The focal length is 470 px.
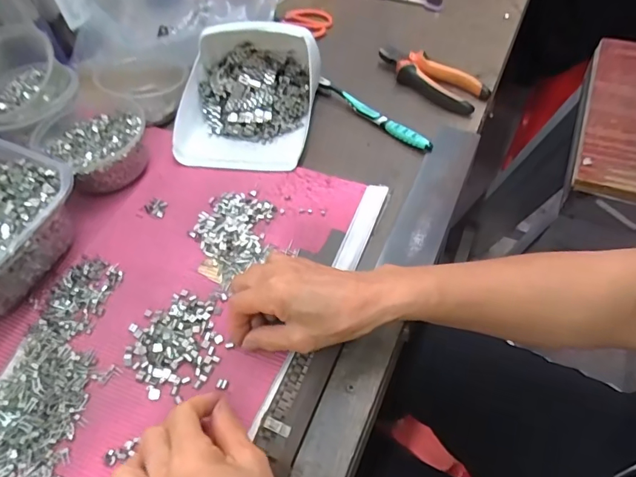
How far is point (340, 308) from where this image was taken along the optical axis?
0.343 metres

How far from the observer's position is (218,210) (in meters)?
0.481

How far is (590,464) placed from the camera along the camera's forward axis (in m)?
0.493

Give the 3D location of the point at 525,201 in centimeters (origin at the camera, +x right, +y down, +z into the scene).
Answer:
(41.9, -7.4, 94.5)

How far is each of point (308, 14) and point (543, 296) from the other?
1.796ft

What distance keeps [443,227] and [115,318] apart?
31.7cm

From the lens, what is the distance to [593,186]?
539 mm

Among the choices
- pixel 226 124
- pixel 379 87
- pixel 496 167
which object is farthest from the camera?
pixel 496 167

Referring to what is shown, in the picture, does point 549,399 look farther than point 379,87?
No

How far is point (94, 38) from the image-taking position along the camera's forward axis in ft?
2.074

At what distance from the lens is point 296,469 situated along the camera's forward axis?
1.149ft

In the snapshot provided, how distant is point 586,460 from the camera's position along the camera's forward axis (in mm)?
496

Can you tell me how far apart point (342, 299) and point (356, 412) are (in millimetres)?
98

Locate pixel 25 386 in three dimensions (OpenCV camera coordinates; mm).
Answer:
(-236, 119, 377)

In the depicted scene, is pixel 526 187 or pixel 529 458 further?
pixel 526 187

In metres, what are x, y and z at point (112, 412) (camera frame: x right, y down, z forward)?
(-0.165, 0.140, 0.375)

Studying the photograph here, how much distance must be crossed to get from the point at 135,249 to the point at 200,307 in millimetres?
103

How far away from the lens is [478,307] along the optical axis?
35.4cm

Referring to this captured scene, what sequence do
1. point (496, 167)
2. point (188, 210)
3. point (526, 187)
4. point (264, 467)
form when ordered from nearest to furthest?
1. point (264, 467)
2. point (188, 210)
3. point (526, 187)
4. point (496, 167)

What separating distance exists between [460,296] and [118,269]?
316mm

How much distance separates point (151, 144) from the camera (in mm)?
549

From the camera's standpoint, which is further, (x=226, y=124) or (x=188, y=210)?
(x=226, y=124)

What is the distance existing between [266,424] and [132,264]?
212 millimetres
